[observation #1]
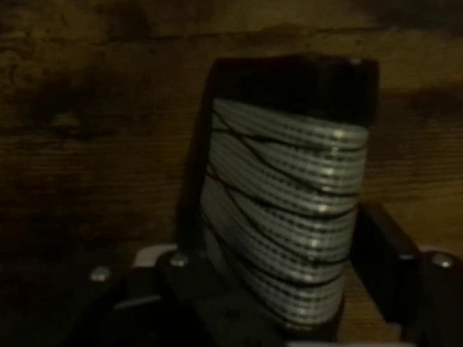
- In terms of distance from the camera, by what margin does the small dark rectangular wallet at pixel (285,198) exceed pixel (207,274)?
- Looks like 3.0 centimetres.
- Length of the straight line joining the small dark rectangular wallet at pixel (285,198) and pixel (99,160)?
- It's about 12.1 centimetres.
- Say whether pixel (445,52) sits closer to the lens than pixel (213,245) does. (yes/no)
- no
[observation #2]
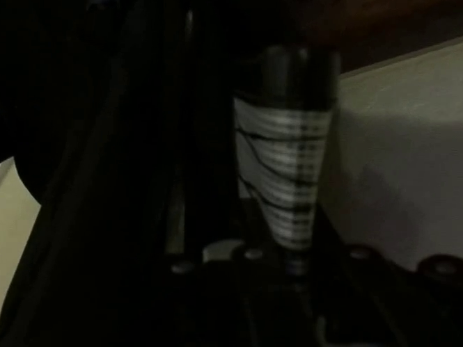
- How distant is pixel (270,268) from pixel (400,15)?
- I get 36.6 centimetres.
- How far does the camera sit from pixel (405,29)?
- Depth: 43.8 centimetres.
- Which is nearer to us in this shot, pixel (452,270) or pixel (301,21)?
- Pixel (452,270) is nearer.
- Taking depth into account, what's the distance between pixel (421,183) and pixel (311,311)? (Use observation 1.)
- Just about 13.2 centimetres.
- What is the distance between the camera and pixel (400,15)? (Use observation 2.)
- Around 42.9 centimetres.
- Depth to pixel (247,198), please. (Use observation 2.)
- About 16.5 centimetres.
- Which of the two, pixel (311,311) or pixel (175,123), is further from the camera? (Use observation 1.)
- pixel (175,123)
